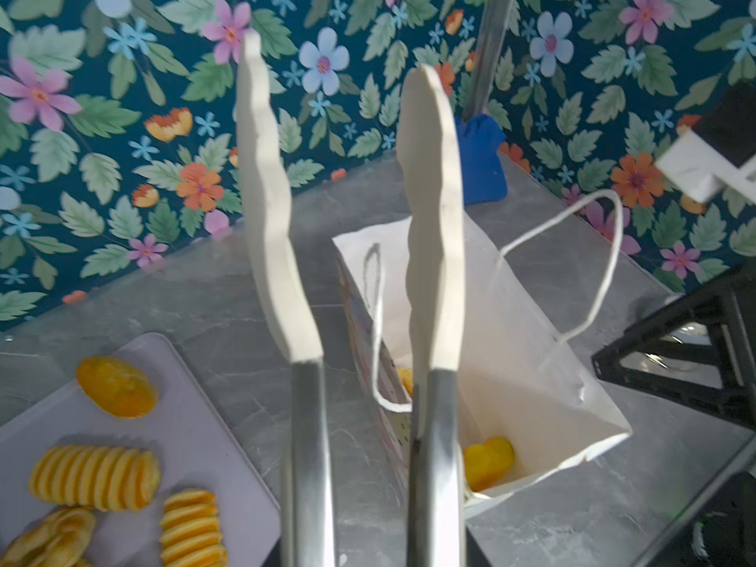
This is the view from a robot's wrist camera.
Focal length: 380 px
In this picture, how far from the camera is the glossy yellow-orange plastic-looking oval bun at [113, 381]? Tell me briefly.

Looks like 47.4 centimetres.

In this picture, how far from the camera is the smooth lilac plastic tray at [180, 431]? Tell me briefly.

Looks like 49.8 centimetres.

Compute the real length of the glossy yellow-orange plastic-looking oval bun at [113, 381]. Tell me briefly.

10.9 centimetres.

